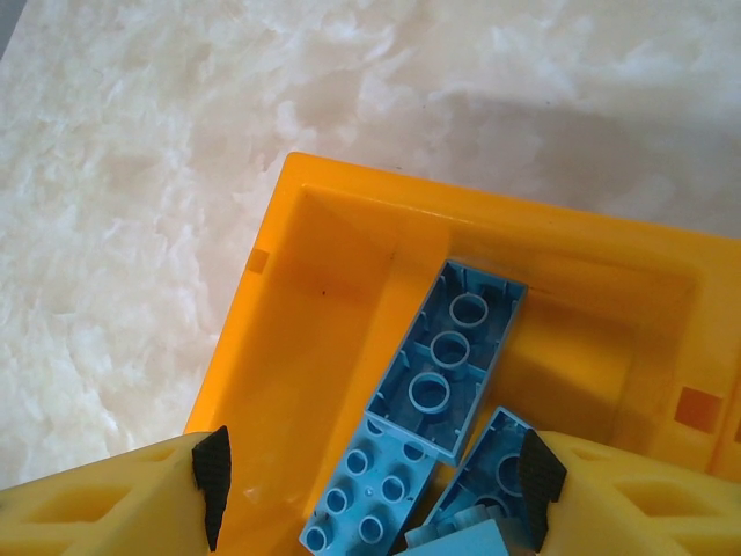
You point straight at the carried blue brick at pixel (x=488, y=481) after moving 0.037 m right and 0.049 m down.
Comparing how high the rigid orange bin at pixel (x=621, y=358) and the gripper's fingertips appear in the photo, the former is higher.
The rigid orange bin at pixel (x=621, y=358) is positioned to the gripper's right.
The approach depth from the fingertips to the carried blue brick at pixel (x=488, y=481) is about 0.035 m.
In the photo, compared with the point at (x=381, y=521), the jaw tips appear higher.
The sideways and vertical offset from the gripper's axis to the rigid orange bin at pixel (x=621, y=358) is 0.087 m right and 0.020 m down.
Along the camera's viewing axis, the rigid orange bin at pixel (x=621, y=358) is 0.158 m out.
